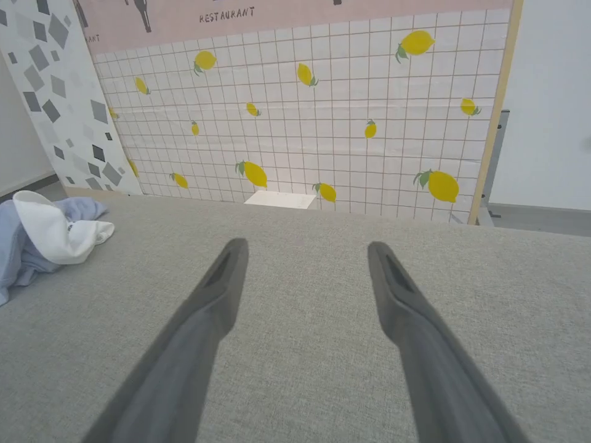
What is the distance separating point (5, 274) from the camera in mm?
304

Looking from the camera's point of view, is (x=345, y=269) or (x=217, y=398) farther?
(x=345, y=269)

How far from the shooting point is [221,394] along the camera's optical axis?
0.655 ft

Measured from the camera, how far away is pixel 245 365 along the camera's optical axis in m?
0.217

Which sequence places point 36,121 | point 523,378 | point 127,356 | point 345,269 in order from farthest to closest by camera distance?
point 36,121
point 345,269
point 127,356
point 523,378

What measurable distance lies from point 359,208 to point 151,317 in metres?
0.700

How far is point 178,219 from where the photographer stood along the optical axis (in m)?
0.427

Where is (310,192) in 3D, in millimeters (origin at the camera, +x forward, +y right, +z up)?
(924, 47, 88)

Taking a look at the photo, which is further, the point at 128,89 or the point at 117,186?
the point at 117,186

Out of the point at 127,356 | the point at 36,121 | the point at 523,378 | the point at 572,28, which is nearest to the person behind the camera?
the point at 523,378

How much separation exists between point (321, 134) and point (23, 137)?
164.3cm

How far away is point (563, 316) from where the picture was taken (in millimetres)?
231

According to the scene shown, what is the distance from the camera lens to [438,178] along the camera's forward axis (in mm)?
761

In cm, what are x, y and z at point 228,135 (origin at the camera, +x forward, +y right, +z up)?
(93.0, -20.4, 26.4)

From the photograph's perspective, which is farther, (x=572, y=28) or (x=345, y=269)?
(x=572, y=28)

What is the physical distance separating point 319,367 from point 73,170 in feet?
4.920

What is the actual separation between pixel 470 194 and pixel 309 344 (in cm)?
69.4

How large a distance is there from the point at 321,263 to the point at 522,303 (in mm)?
176

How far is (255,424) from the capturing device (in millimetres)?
181

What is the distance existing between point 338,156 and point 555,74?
552mm

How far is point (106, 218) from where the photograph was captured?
461 mm

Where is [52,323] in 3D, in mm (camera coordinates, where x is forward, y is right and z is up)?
(271, -222, -93)

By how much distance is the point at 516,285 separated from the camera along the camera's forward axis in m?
0.264
